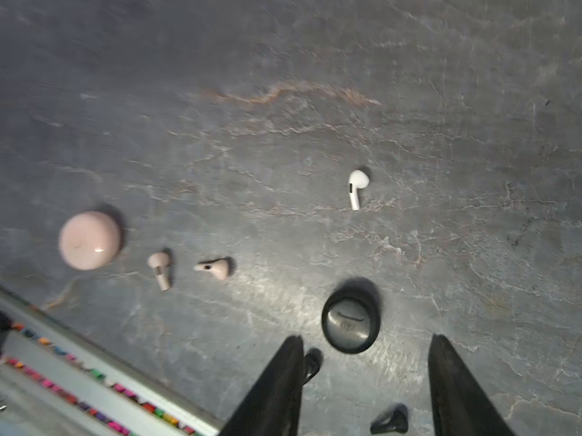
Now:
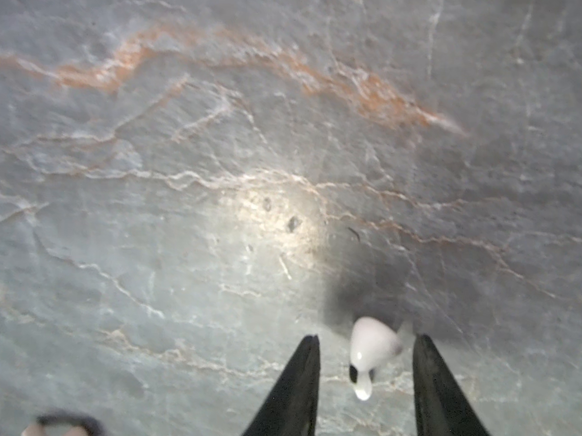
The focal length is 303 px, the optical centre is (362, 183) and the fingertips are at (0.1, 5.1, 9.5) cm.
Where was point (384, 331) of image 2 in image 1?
[362, 175]
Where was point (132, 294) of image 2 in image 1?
[261, 182]
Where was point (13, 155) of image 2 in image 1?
[225, 130]
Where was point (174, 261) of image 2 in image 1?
[281, 164]
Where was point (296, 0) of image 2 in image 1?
[328, 72]
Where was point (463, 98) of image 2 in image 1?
[379, 94]
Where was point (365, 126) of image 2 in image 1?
[350, 105]
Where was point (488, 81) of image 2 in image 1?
[385, 88]
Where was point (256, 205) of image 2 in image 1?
[313, 137]
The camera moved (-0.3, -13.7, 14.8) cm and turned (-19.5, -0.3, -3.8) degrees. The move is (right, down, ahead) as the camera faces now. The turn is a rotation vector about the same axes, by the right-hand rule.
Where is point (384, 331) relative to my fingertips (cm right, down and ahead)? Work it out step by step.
Same point in image 1: (362, 175)
Lens distortion: small
Corrected for the turn = (362, 175) rotated by (19.5, 0.3, 3.8) degrees = (368, 67)
Disparity in y = 67 - 331 = -264 px
Pixels from centre = 67 - 183 = -116 px
Depth = (focal length · move down - pixels from centre · move ahead) / disparity = (303 · (-13.7) - (-116) · 14.8) / (-264) = (-4151.1 - (-1716.8)) / (-264) = -2434.3 / (-264) = 9.2 cm
Right of the camera ≈ 0.7 cm
Down from the camera ≈ 4.2 cm
Offset = (right, down, depth) - fingertips = (0.7, 4.2, 9.2) - (0.1, 5.1, 9.5) = (0.6, -0.9, -0.3) cm
Would closing now pinch that exact spot? yes
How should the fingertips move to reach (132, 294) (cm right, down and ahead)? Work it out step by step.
Same point in image 1: (261, 182)
Lens distortion: small
Corrected for the turn = (261, 182) rotated by (19.5, 0.3, 3.8) degrees = (260, 67)
Disparity in y = 67 - 294 = -227 px
Pixels from centre = 67 - 183 = -116 px
Depth = (focal length · move down - pixels from centre · move ahead) / disparity = (303 · (-13.7) - (-116) · 14.8) / (-227) = (-4151.1 - (-1716.8)) / (-227) = -2434.3 / (-227) = 10.7 cm
Right of the camera ≈ -8.2 cm
Down from the camera ≈ 3.7 cm
Offset = (right, down, depth) - fingertips = (-8.2, 3.7, 10.7) - (0.1, 5.1, 9.5) = (-8.3, -1.4, 1.2) cm
Would closing now pinch that exact spot? no
